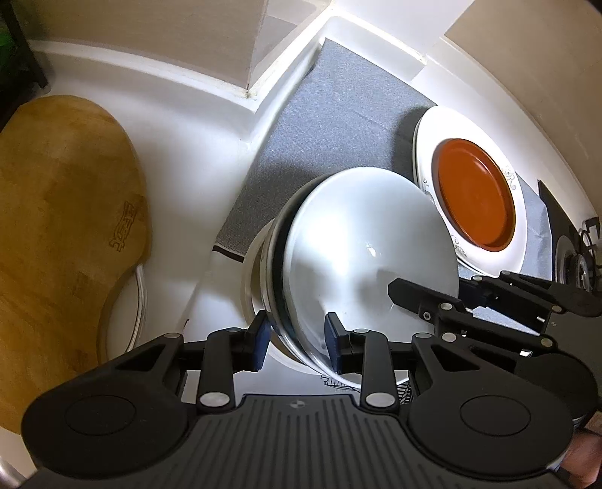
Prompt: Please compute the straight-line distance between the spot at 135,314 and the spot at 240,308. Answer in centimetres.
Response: 8.6

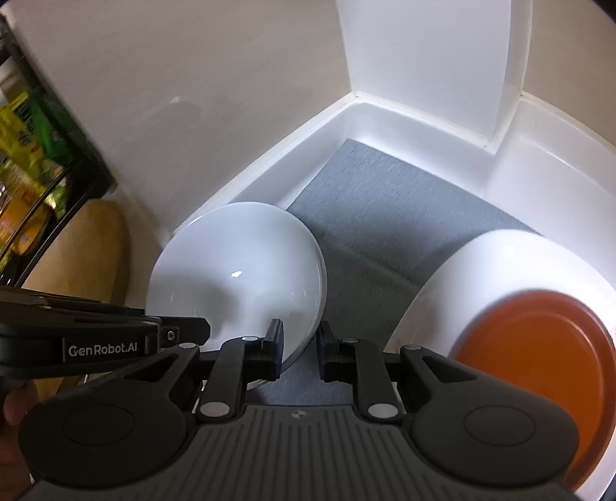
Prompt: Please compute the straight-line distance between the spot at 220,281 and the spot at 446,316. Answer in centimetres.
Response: 14.6

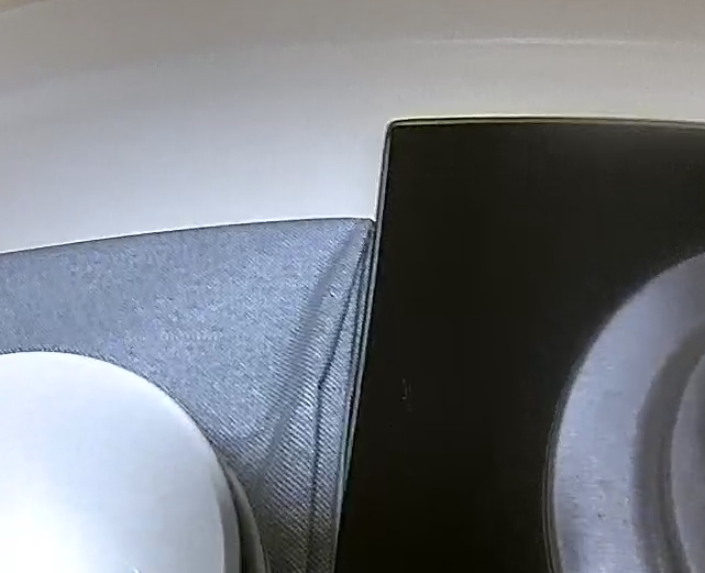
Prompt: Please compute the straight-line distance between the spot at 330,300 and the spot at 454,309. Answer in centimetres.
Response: 3.8

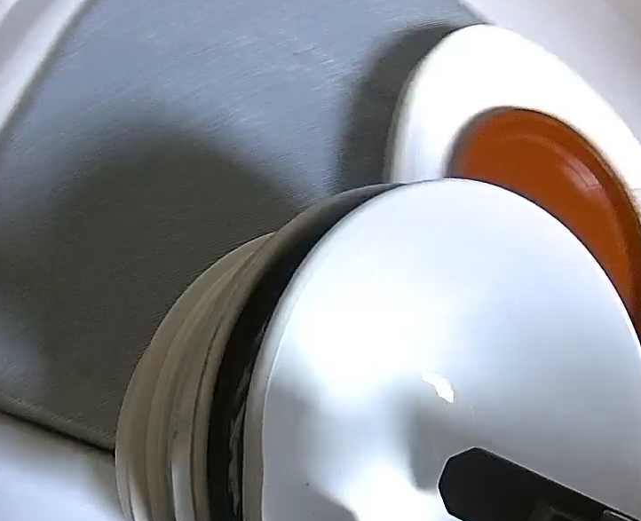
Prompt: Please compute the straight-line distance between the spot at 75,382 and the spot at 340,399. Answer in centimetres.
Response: 10.8

